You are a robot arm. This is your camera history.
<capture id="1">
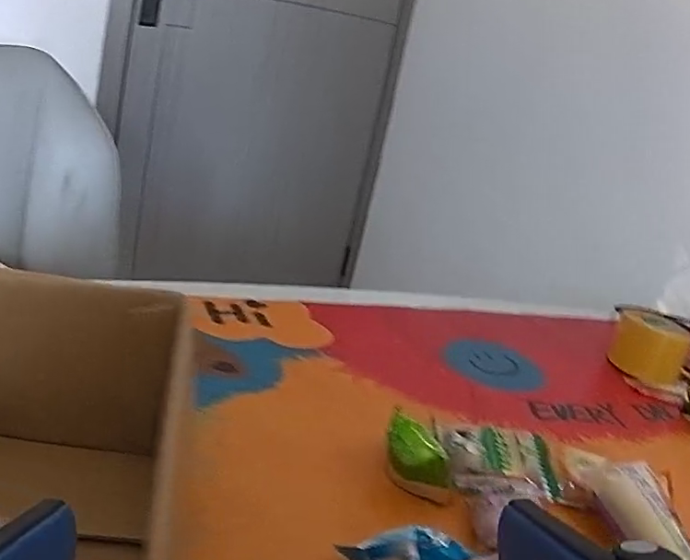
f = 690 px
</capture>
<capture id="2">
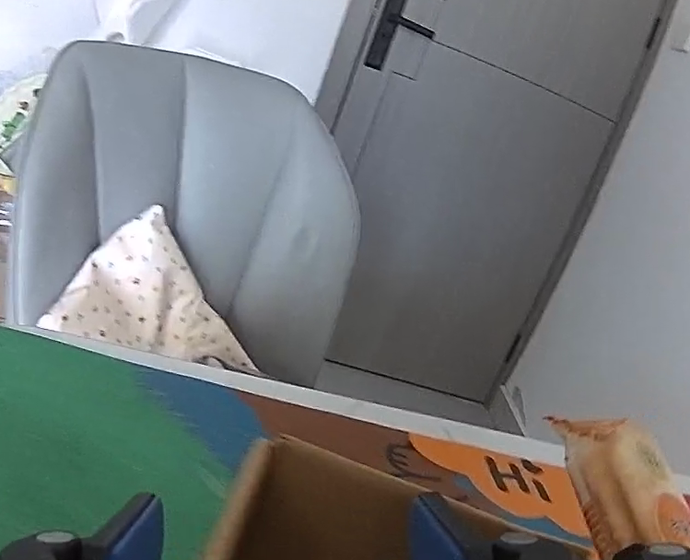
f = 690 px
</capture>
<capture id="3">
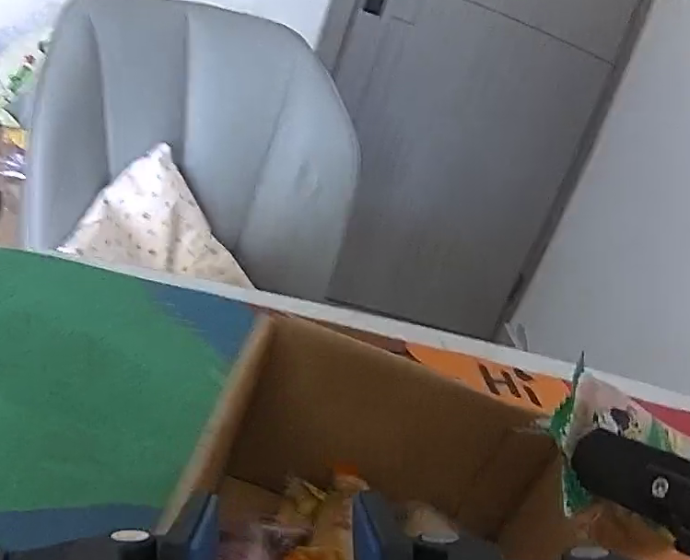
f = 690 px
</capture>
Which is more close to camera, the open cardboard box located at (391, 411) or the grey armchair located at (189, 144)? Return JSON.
{"estimate": "open cardboard box"}

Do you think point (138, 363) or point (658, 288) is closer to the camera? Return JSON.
{"estimate": "point (138, 363)"}

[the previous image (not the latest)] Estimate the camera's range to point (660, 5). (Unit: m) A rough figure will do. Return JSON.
{"estimate_m": 1.8}

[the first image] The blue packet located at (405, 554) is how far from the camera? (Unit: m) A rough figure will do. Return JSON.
{"estimate_m": 0.3}

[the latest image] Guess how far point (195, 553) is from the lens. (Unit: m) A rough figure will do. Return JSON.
{"estimate_m": 0.1}

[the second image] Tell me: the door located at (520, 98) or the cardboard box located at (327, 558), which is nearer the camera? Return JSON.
{"estimate": "cardboard box"}

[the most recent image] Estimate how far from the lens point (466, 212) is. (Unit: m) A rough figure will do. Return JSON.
{"estimate_m": 2.1}

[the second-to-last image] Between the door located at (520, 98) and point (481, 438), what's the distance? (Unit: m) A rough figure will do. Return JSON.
{"estimate_m": 1.5}

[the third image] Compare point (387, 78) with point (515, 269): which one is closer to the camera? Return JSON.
{"estimate": "point (387, 78)"}

